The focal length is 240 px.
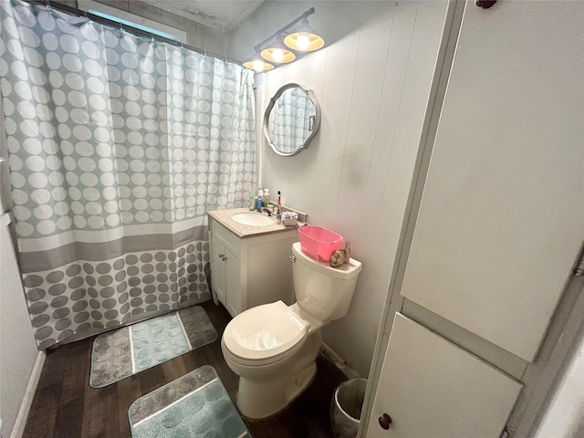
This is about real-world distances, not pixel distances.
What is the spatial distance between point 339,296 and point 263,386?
60cm

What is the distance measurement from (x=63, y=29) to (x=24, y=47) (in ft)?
0.66

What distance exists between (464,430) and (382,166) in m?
0.97

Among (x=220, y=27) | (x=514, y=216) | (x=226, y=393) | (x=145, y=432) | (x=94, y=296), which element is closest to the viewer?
(x=514, y=216)

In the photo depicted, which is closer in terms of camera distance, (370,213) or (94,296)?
(370,213)

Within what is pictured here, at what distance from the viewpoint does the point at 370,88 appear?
117 cm

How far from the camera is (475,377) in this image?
0.55 metres

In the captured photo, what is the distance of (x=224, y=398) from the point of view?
1301 mm

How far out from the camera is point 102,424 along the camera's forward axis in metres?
1.15

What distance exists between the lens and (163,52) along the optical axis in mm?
1507

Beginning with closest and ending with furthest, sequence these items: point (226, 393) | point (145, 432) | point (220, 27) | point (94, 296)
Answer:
1. point (145, 432)
2. point (226, 393)
3. point (94, 296)
4. point (220, 27)

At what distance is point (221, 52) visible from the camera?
2234 mm

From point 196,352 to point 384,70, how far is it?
6.46 feet

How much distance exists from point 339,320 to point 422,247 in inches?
41.9

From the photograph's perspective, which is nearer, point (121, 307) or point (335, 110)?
point (335, 110)

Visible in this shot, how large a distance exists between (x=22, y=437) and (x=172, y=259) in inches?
41.8

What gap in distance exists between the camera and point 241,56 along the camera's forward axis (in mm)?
2025

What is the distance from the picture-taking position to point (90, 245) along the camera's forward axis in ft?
4.95

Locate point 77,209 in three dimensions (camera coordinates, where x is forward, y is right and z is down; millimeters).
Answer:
(1431, -1301, -58)

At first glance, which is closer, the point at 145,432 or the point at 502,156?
the point at 502,156

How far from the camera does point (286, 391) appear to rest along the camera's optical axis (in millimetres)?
1325

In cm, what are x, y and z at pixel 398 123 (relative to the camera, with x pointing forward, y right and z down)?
(108, 49, -44)

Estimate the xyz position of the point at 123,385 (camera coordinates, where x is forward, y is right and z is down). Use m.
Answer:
(1.34, -0.95, 0.94)
